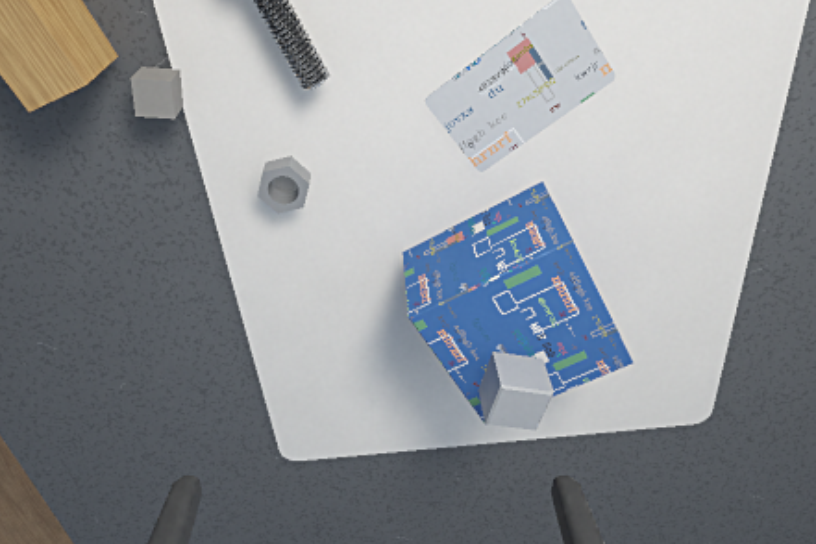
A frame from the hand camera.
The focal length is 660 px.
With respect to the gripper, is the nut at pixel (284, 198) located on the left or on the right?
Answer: left
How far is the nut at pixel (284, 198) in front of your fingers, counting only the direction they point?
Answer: 25 centimeters
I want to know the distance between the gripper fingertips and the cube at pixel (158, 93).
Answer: 26 centimeters
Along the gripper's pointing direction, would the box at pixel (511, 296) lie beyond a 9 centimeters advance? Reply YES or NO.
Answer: YES
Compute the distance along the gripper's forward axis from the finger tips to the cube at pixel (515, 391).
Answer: 16 centimeters
